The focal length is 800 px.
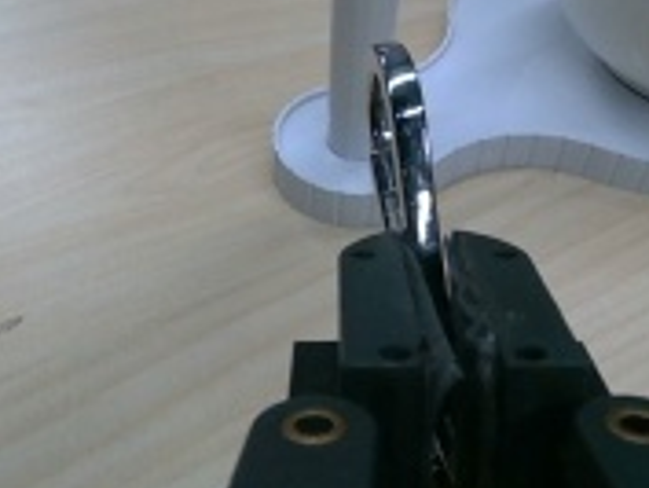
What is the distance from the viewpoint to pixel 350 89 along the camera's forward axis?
258 millimetres

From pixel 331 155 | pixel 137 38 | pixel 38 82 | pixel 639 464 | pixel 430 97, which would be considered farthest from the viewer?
pixel 137 38

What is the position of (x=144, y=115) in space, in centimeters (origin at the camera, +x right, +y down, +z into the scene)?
(-6.9, -4.9, 31.0)

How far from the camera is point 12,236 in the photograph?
26.7cm

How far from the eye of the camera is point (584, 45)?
32.8 cm

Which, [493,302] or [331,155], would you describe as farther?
[331,155]

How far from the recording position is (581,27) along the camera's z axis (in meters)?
0.292

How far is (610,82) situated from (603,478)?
277mm

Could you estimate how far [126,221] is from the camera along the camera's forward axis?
0.273m

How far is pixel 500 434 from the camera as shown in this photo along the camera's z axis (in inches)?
3.05

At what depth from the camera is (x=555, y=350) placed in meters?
0.078

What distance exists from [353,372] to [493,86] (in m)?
0.249

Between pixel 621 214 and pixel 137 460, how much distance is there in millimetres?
183

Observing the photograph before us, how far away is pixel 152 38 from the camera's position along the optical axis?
0.344m

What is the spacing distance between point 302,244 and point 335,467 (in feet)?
0.667

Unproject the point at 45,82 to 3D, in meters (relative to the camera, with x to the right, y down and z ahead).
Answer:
(-0.110, -0.064, 0.322)

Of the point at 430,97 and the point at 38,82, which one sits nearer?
the point at 430,97

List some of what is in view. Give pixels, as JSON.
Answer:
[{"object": "silver key ring", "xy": [405, 148]}]
